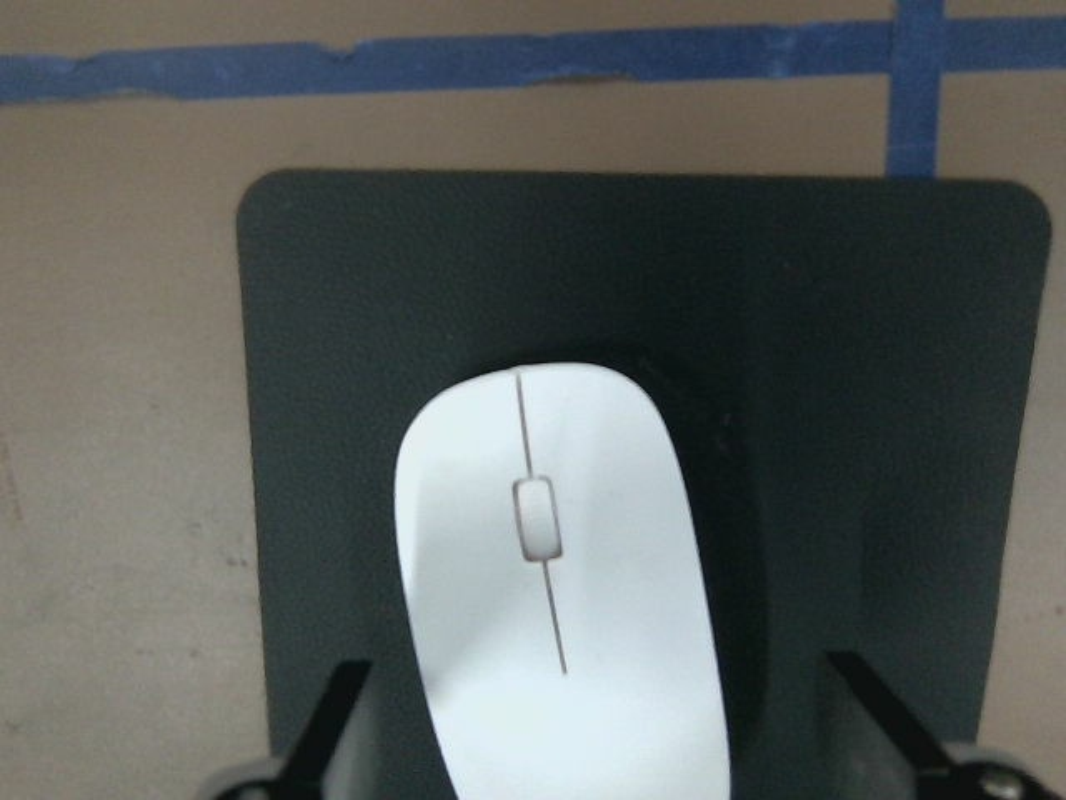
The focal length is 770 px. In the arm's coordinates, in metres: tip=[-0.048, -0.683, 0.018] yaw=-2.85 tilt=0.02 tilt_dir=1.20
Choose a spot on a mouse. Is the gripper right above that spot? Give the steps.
Mouse: at (553, 575)
Going straight down, the gripper lands at: (593, 679)
Offset right in the image ≈ -0.008 m
Offset up in the image ≈ 0.026 m
Image right, in the arm's axes = (cos(yaw), sin(yaw)) = (cos(-2.85), sin(-2.85)) = (-0.958, -0.287)
Image up, in the arm's axes = (-sin(yaw), cos(yaw)) = (0.287, -0.958)
Move = offset right · image right + offset up · image up = -0.008 · (-0.958, -0.287) + 0.026 · (0.287, -0.958) = (0.015, -0.023) m
Goal = tip + move = (-0.048, -0.683) + (0.015, -0.023) = (-0.033, -0.706) m
Distance to move = √(0.015² + (-0.023)²) = 0.027 m
Lined up (within 0.02 m)? 0.027 ≥ 0.02, so no
